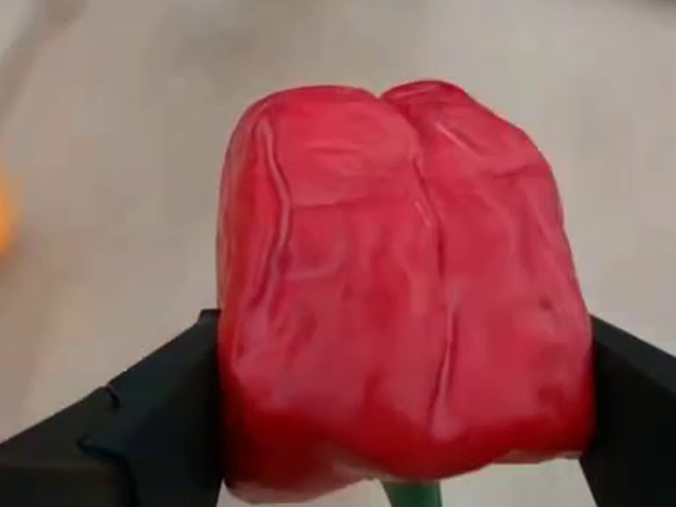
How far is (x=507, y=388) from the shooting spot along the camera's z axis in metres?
0.083

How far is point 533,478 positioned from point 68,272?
0.671 ft

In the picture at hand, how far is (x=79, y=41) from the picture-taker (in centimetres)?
27.6

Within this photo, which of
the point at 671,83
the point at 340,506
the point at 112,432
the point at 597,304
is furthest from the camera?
the point at 671,83

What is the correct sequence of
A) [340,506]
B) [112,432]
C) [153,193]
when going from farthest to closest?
[153,193] → [340,506] → [112,432]

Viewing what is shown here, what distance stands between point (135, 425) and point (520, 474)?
21.4 centimetres

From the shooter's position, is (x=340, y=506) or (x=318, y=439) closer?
(x=318, y=439)

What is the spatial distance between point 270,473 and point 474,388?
0.032 meters

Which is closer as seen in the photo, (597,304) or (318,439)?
(318,439)

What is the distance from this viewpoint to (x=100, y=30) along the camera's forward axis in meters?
0.281

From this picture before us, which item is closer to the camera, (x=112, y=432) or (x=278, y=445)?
(x=112, y=432)

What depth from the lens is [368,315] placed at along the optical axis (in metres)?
0.085

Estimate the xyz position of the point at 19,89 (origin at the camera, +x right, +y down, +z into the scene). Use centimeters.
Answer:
(-14.3, -7.4, 26.1)

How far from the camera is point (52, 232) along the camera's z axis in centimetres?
24.0

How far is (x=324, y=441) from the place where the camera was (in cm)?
8.2

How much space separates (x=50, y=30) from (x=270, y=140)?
23.6 cm

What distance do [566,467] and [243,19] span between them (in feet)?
0.852

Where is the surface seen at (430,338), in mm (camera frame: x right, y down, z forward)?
(13, 12, 84)

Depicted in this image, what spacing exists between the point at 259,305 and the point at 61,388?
16.6cm

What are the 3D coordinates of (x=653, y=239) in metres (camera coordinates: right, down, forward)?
(0.161, -0.007, 0.301)

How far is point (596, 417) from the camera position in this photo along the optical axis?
87mm

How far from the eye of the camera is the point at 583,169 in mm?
309

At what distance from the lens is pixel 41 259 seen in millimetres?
235
